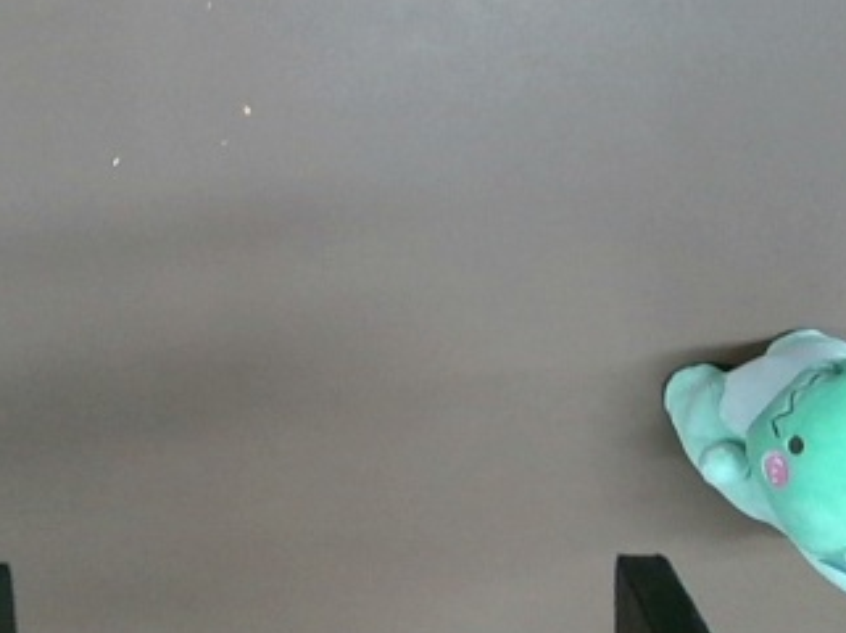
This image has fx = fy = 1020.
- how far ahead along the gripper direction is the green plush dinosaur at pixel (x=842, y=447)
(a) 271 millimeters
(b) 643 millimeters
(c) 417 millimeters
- (a) 271 millimeters
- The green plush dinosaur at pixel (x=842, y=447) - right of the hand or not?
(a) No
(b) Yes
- (b) Yes
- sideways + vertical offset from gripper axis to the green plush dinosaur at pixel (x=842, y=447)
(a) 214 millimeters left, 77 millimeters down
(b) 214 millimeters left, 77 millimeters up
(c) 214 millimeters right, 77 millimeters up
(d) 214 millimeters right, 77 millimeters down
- (d) 214 millimeters right, 77 millimeters down
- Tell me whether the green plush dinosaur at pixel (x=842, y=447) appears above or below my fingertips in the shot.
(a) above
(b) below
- (a) above
